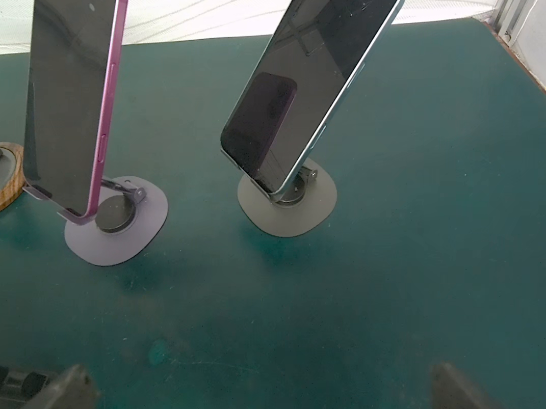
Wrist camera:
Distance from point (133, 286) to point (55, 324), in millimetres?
Around 57 mm, point to point.
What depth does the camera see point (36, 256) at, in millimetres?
Depth: 276 mm.
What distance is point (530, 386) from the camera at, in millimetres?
Roughly 216 mm.
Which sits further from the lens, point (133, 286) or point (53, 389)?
I'd go with point (133, 286).
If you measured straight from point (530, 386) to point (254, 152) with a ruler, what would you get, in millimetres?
They're about 217 mm apart.
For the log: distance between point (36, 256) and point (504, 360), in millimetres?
It comes to 346 mm.
